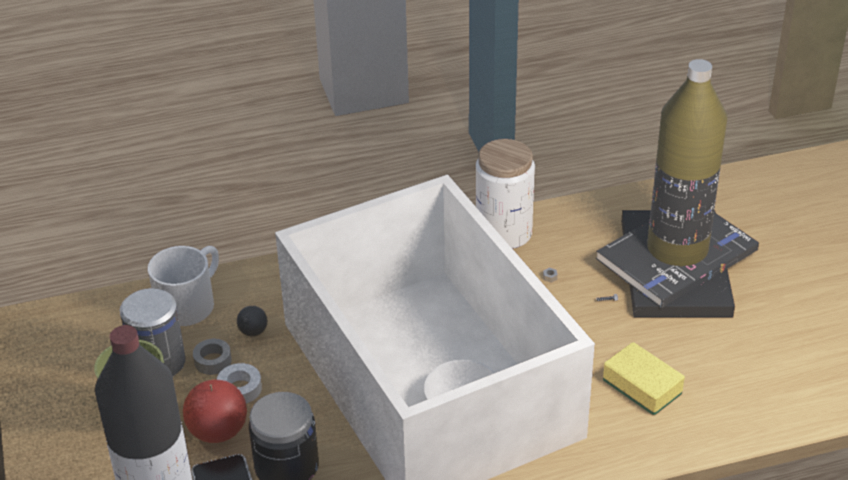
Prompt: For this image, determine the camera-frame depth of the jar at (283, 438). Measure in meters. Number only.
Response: 1.77

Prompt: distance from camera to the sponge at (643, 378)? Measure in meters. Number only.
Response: 1.92

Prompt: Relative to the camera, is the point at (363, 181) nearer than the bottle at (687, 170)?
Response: no

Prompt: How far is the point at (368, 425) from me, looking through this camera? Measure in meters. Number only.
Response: 1.83

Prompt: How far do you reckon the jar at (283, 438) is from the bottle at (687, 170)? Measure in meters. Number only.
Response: 0.65

